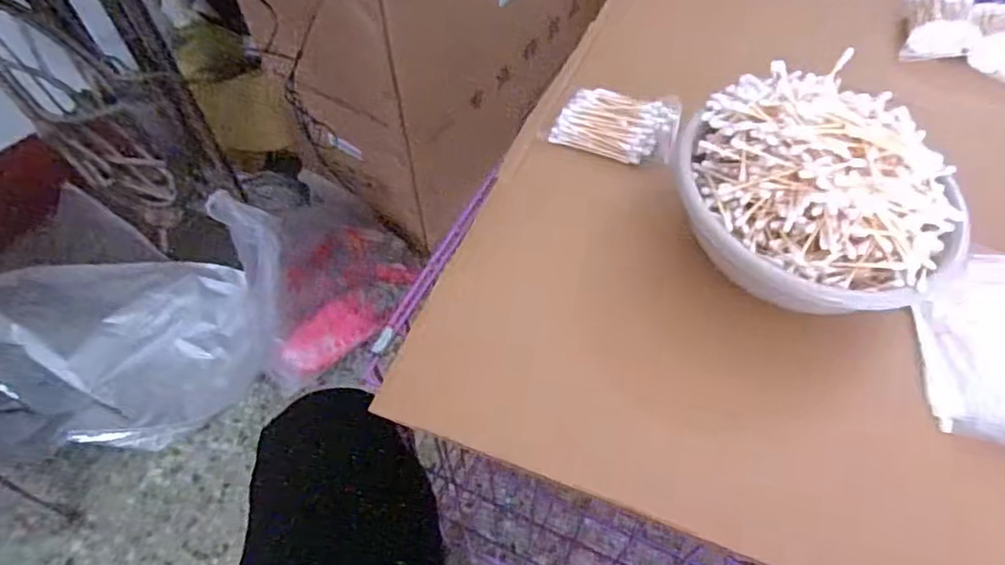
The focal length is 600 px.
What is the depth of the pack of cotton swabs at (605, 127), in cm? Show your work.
Edges: (556, 117), (676, 137)
True size ~ 9.8 cm
Size in pixels = sqrt((676 - 556)**2 + (137 - 117)**2) = 122 px
Distance = focal length * true size / size in pixels = 600 * 9.8 / 122 = 48.2 cm
